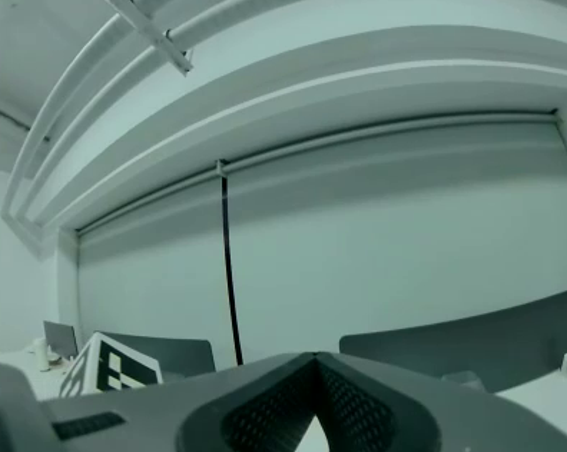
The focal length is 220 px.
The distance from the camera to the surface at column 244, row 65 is 792 millimeters.
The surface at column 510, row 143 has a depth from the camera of 605 millimeters.
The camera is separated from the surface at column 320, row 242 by 837 millimeters.
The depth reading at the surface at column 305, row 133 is 925 millimeters.
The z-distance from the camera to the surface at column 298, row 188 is 926 millimeters.
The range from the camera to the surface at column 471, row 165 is 663 millimeters.
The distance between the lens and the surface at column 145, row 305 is 1156 millimeters.
